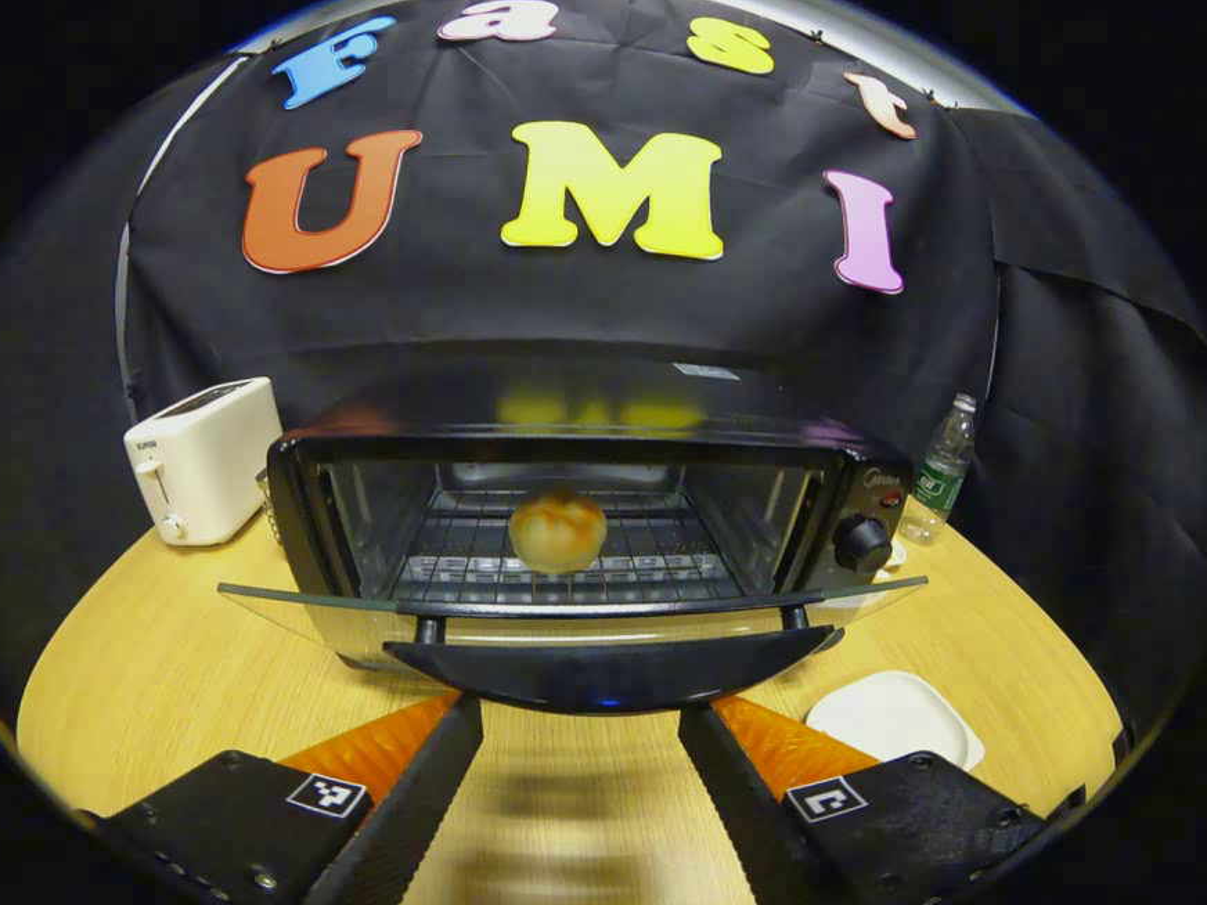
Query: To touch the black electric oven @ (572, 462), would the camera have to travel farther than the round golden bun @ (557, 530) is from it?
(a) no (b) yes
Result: a
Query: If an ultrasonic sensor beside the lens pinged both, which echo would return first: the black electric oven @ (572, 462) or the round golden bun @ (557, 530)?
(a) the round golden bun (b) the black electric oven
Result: b
